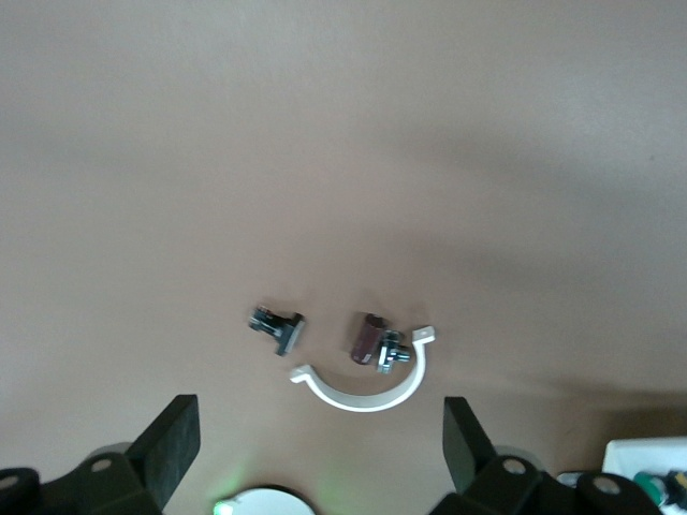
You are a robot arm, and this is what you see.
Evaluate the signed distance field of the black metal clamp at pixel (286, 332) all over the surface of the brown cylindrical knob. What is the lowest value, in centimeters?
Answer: 6.9
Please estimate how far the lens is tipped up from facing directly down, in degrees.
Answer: 23
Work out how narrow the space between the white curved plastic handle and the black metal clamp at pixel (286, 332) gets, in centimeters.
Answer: 3.8
